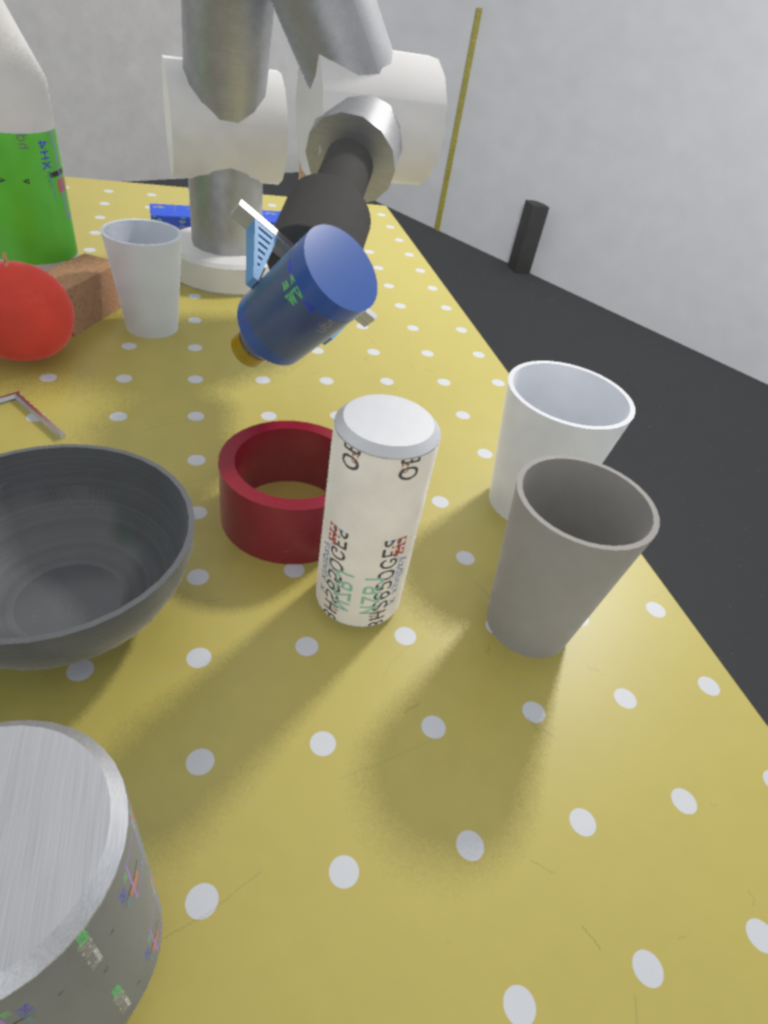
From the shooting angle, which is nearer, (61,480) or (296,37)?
(61,480)

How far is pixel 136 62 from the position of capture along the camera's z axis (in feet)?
10.174

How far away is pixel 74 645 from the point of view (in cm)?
27.1

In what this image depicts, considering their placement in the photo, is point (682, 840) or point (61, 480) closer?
point (682, 840)

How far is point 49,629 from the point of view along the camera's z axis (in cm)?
32.9

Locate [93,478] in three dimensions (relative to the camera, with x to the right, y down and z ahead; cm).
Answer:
(-17.7, -2.0, 36.9)

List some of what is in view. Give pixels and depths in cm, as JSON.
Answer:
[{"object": "cup", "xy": [145, 273], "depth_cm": 54.1}]

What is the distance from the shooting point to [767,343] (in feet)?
8.328

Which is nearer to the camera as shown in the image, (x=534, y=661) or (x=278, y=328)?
(x=534, y=661)

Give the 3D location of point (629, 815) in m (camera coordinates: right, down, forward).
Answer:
(0.123, 0.152, 0.303)

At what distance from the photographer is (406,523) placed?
0.312m

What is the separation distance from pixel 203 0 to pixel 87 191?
47.7 centimetres

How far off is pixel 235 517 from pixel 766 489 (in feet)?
6.815

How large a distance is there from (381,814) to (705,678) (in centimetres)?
22.3

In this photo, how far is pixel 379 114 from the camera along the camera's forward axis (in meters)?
0.502

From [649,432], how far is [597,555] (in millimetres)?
2045

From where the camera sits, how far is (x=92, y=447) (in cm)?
35.9

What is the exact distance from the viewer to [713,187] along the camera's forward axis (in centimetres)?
247.3
